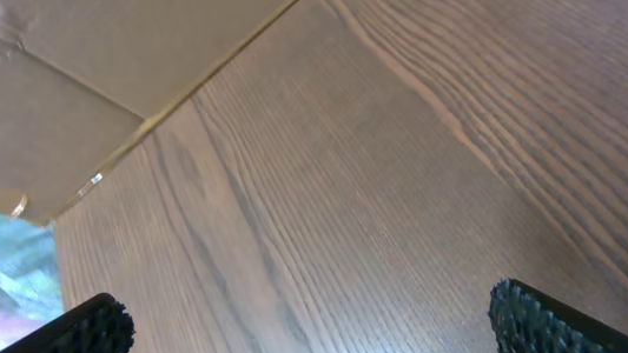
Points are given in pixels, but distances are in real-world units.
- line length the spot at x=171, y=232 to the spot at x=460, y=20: 0.347 m
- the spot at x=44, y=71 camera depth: 0.366 m
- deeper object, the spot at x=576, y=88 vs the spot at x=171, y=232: The spot at x=171, y=232
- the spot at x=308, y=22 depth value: 0.418 m
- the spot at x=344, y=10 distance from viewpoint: 0.402 m
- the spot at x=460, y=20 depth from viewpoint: 0.339 m
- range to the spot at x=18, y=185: 0.445 m
